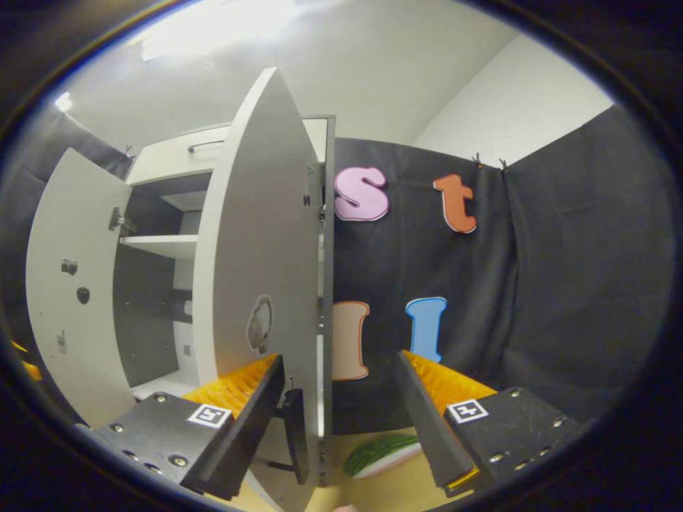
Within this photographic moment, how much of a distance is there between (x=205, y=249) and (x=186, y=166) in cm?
41.4

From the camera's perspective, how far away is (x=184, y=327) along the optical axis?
1.928 ft

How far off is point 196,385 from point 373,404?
24.35 inches

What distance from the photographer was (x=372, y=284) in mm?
716

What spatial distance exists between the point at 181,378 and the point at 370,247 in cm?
80.9

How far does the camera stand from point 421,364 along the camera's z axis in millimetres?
121

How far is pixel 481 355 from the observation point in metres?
0.701

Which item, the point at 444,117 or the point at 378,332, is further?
the point at 444,117

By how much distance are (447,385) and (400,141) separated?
2.417 m

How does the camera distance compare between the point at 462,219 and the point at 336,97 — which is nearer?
the point at 462,219

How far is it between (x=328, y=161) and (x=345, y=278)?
42.5 centimetres

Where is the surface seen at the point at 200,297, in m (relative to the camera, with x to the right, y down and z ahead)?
(-0.078, 0.026, 0.108)

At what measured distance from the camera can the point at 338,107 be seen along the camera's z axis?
4.955 ft

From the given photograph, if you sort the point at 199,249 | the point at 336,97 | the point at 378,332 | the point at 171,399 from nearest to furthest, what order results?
the point at 171,399 → the point at 199,249 → the point at 378,332 → the point at 336,97

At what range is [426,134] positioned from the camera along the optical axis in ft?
5.486

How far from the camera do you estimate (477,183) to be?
2.736ft

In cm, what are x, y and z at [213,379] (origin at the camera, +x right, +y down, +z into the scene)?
(-7.1, 7.8, 9.6)

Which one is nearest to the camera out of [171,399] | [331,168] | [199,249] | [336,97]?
[171,399]

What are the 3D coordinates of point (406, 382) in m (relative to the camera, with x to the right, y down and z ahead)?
(0.040, 0.087, 0.115)

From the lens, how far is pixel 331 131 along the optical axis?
0.418 m

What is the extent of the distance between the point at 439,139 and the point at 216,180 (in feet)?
6.206

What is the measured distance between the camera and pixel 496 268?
742 millimetres

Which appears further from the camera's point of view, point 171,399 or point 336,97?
point 336,97
